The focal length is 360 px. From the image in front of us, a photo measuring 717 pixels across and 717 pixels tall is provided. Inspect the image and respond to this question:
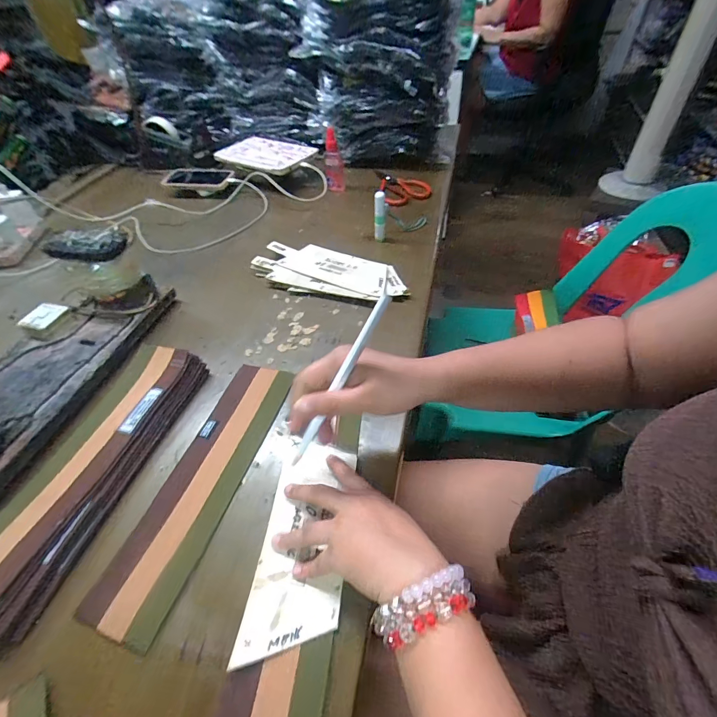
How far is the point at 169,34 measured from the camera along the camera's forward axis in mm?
862

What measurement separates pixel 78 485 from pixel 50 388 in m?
0.161

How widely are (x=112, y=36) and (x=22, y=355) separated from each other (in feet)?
2.844

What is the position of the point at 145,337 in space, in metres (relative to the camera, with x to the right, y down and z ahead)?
(-0.305, -0.030, 0.524)

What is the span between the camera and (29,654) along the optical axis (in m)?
0.285

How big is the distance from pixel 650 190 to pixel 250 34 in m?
1.952

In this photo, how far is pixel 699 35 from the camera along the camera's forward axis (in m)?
1.291

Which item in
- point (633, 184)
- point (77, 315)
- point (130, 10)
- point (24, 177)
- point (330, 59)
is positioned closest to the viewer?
point (77, 315)

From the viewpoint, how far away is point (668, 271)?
4.099ft

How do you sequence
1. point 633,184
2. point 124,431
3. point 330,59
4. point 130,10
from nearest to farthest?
point 124,431 < point 330,59 < point 130,10 < point 633,184

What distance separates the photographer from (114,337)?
1.645 ft

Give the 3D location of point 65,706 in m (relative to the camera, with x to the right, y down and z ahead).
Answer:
(-0.218, 0.260, 0.266)

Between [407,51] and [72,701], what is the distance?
3.241 feet

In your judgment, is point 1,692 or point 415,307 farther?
point 415,307

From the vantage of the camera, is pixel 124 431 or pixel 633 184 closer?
pixel 124 431

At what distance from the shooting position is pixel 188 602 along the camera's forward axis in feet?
1.010

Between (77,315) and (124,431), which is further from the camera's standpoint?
(77,315)

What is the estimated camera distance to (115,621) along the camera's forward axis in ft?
0.982

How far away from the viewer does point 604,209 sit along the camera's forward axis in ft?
6.312

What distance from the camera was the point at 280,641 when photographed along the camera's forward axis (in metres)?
0.278

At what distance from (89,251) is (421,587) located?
540 millimetres

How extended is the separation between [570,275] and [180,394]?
0.850m

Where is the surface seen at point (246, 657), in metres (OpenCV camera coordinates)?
(-0.085, 0.226, 0.269)
